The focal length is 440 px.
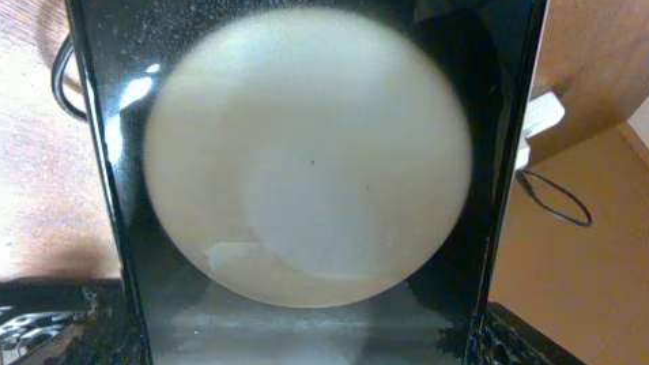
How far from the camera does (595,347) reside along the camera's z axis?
0.781 meters

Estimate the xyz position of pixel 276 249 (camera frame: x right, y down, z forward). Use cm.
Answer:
(-0.9, 1.3, 8.4)

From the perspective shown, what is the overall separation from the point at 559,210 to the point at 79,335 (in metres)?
0.925

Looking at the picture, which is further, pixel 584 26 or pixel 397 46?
pixel 584 26

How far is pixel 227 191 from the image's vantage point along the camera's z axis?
7.9 centimetres

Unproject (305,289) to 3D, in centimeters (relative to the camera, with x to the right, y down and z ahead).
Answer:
(-0.4, 2.1, 8.8)

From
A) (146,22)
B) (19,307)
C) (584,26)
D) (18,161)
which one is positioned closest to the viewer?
(146,22)

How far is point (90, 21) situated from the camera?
67mm

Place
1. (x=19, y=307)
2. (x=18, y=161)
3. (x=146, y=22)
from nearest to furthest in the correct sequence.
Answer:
1. (x=146, y=22)
2. (x=18, y=161)
3. (x=19, y=307)

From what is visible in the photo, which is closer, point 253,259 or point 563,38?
point 253,259

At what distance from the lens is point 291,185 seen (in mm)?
80

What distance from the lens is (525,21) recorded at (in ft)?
0.223

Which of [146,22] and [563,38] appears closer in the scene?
[146,22]

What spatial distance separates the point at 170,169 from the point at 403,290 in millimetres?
51

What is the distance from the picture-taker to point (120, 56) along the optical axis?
2.71 inches

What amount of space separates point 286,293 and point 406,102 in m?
0.043

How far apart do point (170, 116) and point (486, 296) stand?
70 millimetres

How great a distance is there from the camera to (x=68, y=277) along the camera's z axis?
0.442 m

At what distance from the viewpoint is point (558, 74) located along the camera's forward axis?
461 mm

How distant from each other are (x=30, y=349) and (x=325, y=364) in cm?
50.1

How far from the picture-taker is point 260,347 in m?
0.094

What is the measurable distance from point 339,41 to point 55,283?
48.0 centimetres

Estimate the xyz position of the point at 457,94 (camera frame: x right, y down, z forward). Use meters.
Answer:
(0.022, -0.015, 0.074)
